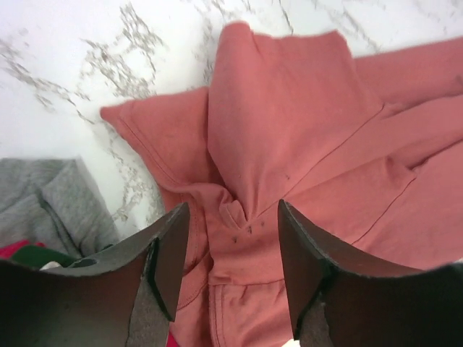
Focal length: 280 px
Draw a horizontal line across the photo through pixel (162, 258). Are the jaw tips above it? Yes.
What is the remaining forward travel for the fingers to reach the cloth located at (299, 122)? Approx. 118 mm.
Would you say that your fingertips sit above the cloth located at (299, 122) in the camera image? No.
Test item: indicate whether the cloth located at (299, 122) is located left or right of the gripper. Going by the photo, right.
